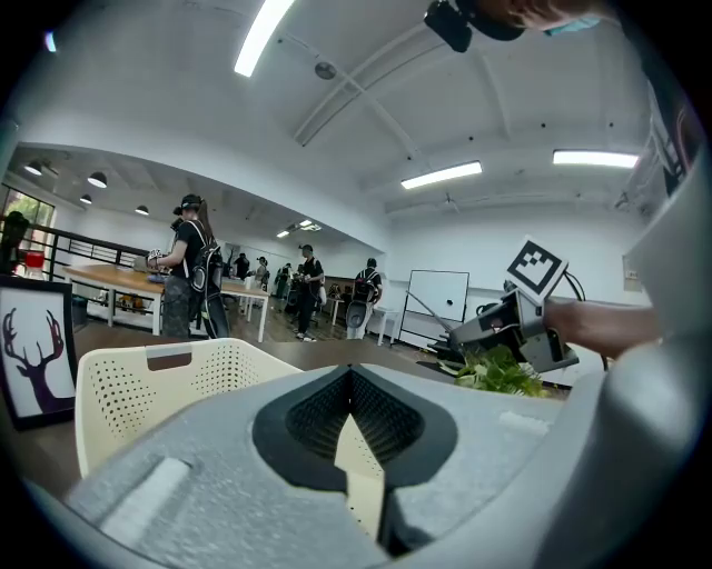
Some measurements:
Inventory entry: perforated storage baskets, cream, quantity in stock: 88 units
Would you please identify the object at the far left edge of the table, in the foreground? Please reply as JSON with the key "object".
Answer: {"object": "framed picture of a deer"}
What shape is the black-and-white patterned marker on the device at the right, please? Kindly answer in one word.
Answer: Square
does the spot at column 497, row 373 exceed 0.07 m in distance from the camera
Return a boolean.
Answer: true
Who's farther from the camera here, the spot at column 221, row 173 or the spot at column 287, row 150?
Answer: I think the spot at column 287, row 150.
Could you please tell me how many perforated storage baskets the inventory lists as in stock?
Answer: The inventory lists 88 units in stock.
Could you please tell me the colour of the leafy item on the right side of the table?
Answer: Green
